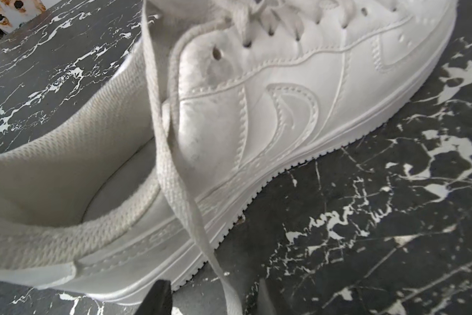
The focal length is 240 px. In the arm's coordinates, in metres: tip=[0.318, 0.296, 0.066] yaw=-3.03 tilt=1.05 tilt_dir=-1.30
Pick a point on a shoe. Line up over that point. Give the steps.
Shoe: at (272, 94)
Where the gripper would land: (240, 299)
Offset right in the picture ~ 0.031 m
Offset up in the picture ~ 0.063 m
Picture right, in the arm's axes = (cos(yaw), sin(yaw)) = (cos(-3.03), sin(-3.03)) = (-0.994, -0.111)
Picture up, in the arm's axes = (-sin(yaw), cos(yaw)) = (0.111, -0.994)
Move = offset right * picture right + offset up * picture up = 0.031 * (-0.994, -0.111) + 0.063 * (0.111, -0.994) = (-0.024, -0.066) m
New position = tip + move = (0.318, 0.296) + (-0.024, -0.066) = (0.294, 0.230) m
Length of the move = sqrt((-0.024)**2 + (-0.066)**2) = 0.070 m
Lined up to begin with (within 0.02 m)? 0.070 >= 0.02, so no
